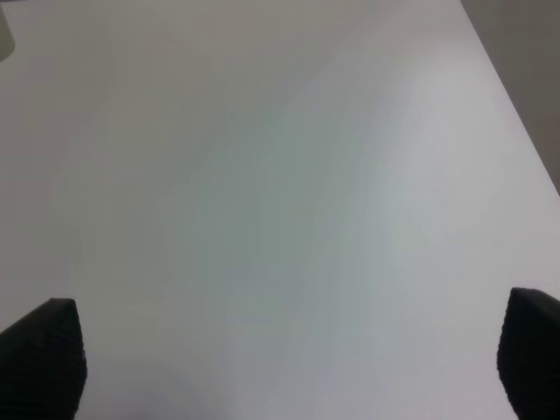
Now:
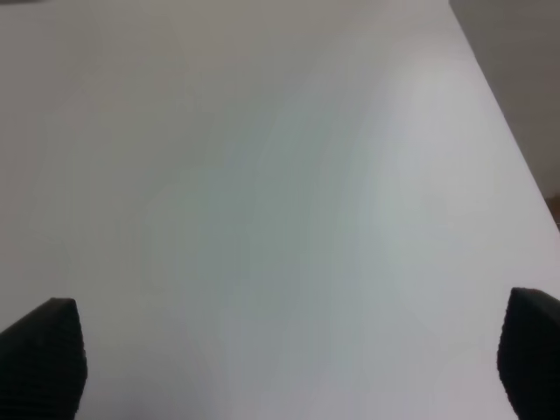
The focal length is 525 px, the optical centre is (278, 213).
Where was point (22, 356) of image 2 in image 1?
on the gripper
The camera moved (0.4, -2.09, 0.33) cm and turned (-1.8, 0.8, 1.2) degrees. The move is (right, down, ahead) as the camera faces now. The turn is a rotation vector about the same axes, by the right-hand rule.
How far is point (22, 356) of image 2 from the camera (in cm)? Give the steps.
Match in image 1: it moves with the camera, so can't triangulate
Depth ≈ 9.2 cm
